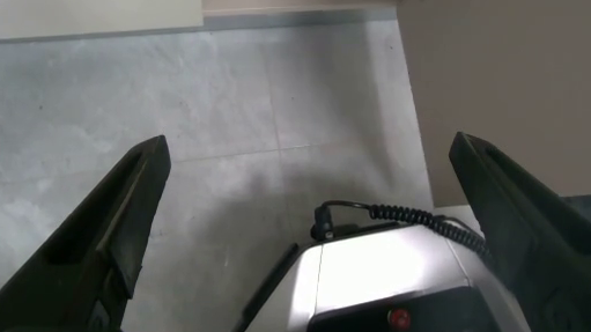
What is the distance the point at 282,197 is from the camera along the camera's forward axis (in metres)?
0.768

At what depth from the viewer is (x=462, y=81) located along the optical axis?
0.633 metres

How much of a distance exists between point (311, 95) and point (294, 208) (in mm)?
244

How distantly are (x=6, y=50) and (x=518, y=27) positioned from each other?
87.4 cm

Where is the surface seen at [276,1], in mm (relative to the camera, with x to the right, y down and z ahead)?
(-35, -299, 686)

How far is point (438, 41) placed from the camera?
0.669 metres

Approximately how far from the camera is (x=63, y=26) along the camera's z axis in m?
0.604

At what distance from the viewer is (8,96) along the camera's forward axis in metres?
0.687

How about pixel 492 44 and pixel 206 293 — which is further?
pixel 206 293

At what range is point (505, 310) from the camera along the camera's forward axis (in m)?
0.540

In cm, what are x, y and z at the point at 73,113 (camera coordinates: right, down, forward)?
(-42.6, -10.0, 70.7)

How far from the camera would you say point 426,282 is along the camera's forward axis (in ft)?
1.801

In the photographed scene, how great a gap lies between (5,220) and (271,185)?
0.487m

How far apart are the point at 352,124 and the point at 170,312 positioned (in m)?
0.522

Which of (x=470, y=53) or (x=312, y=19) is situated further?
(x=312, y=19)

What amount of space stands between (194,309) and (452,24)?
0.678 meters

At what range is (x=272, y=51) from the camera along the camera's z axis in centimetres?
80.7

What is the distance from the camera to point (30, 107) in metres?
0.692

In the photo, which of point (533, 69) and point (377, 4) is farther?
point (377, 4)

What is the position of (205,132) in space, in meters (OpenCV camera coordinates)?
(-0.182, -0.067, 0.755)

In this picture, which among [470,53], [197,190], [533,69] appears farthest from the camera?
[197,190]

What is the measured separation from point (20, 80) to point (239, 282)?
0.568 m

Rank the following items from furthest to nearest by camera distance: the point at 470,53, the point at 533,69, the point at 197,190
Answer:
the point at 197,190 > the point at 470,53 > the point at 533,69
